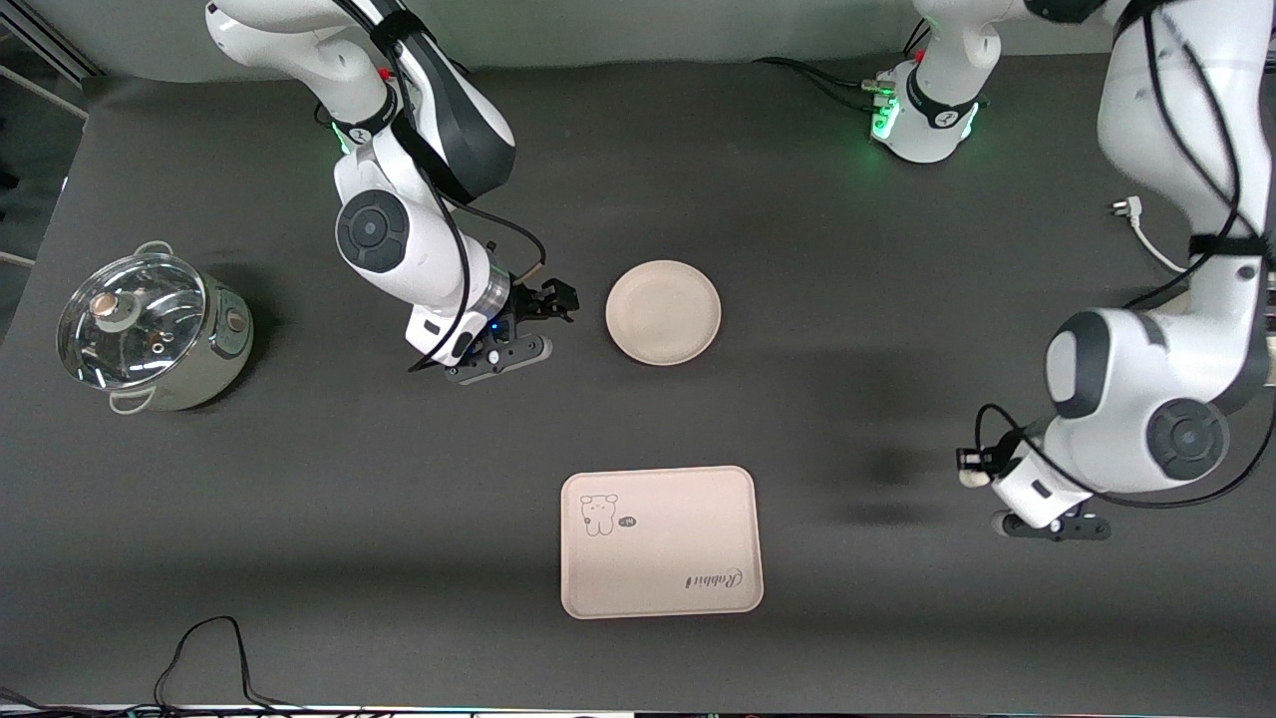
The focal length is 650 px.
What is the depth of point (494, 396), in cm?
110.3
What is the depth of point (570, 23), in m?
1.260
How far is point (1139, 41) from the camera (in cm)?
56.8
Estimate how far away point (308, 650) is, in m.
0.972
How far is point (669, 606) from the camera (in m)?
0.967
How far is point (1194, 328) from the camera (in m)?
0.597
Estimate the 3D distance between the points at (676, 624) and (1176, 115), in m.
0.832
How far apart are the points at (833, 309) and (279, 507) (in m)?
0.977
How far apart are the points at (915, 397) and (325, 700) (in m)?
1.017
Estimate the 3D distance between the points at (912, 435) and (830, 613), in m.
0.308
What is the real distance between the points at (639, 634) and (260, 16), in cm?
87.8
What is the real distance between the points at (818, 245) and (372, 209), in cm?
84.2
